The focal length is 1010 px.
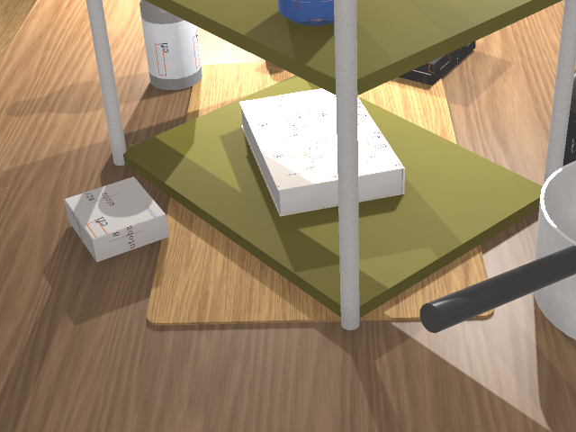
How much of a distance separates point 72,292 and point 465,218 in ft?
1.252

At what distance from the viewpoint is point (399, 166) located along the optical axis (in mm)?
1003

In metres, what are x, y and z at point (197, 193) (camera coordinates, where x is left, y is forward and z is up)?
(0.093, 1.039, 0.024)

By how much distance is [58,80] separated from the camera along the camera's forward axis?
130.2 centimetres

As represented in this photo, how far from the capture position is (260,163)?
1067 mm

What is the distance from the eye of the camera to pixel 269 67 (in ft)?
4.244

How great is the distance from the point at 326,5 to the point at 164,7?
6.68 inches

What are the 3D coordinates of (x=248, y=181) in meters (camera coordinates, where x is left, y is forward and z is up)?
(0.041, 1.052, 0.036)

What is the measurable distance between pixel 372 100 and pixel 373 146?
186 mm

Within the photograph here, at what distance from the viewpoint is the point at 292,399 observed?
0.814 m

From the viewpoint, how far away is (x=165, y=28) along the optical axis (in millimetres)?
1210

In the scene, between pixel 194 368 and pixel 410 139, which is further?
pixel 410 139

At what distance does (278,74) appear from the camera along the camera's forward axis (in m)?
1.279

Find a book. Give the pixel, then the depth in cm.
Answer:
[310,151], 103.5 cm

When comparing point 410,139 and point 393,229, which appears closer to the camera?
point 393,229

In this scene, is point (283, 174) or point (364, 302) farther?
point (283, 174)

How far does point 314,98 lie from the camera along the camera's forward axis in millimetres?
1128

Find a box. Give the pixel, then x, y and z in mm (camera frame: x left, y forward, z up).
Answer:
[116, 219], at (167, 981, -3)

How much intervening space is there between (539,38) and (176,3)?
2.025 feet
